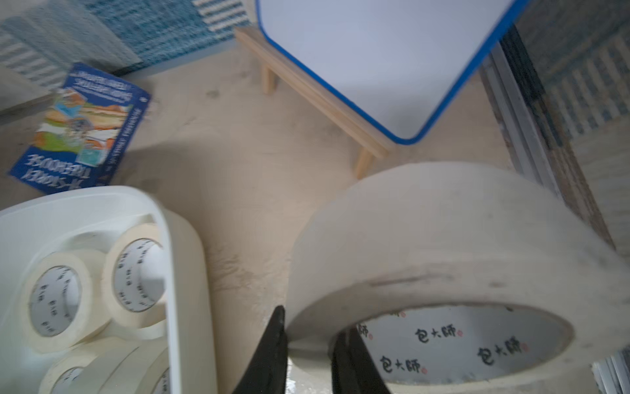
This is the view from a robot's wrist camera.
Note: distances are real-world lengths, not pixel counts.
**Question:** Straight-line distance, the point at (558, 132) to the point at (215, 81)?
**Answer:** About 48.2 cm.

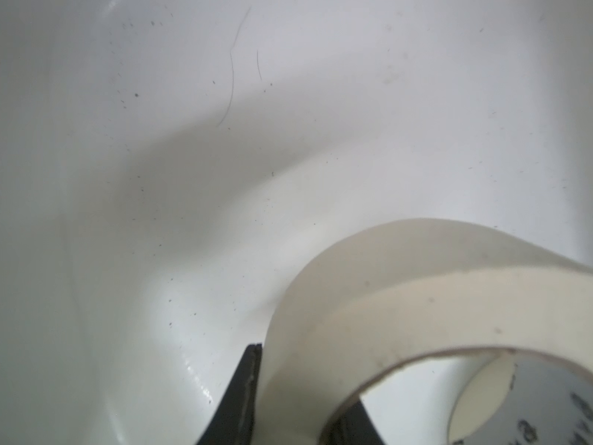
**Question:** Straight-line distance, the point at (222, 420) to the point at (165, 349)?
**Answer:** About 11.4 cm.

